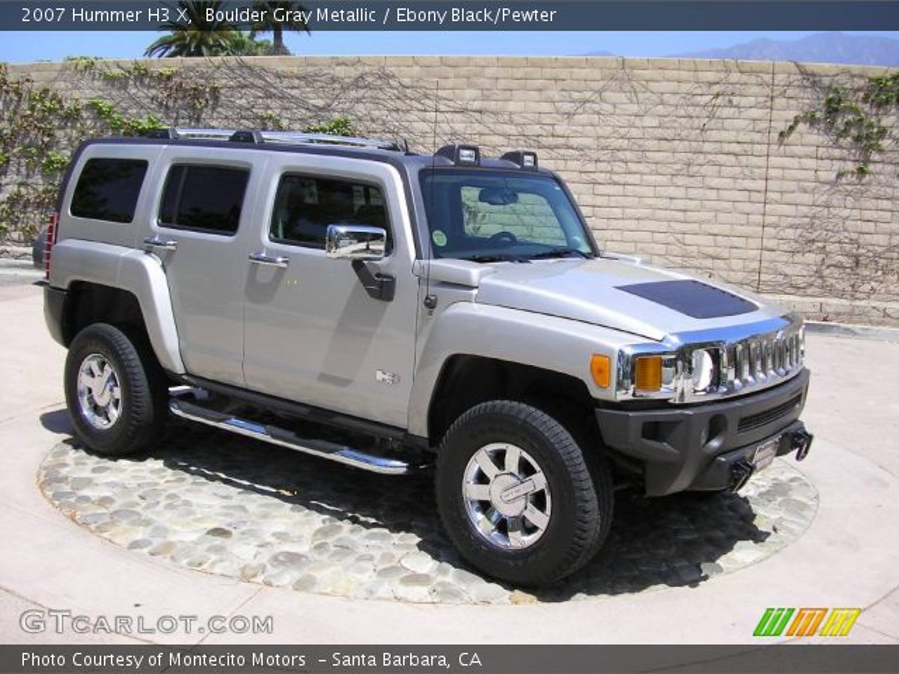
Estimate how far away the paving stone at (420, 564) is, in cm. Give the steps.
Opposite edges: (399, 562), (437, 562)
Actual size ≈ 18.2 cm
Size in the image = 437 - 399 = 38 px
Focal length ≈ 920 px
Depth = focal length * actual size / size in the image = 920 * 18.2 / 38 = 440.6 cm
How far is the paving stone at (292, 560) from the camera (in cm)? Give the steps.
Opposite edges: (270, 559), (309, 561)
Actual size ≈ 18.7 cm
Size in the image = sqrt((309 - 270)^2 + (561 - 559)^2) = 39 px
Depth = focal length * actual size / size in the image = 920 * 18.7 / 39 = 441.1 cm
